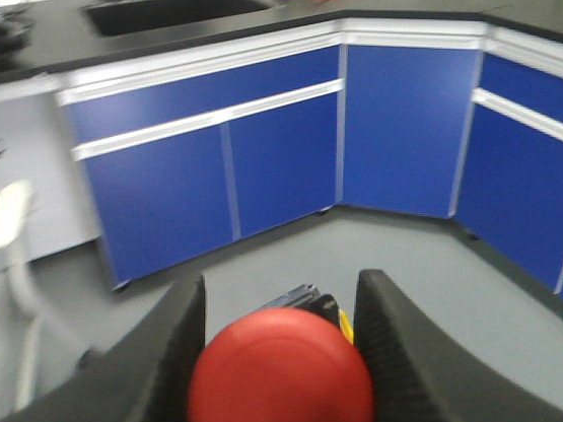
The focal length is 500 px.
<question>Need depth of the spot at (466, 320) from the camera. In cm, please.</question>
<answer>approx. 143.2cm</answer>
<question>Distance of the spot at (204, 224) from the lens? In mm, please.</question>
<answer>approx. 1565mm</answer>
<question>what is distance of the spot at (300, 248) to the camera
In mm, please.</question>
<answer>approx. 1725mm</answer>
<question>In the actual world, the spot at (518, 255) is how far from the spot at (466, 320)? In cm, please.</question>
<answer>approx. 25.3cm</answer>
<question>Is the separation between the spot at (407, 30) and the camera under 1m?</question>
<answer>no</answer>
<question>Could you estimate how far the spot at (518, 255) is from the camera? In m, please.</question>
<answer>approx. 1.479m</answer>
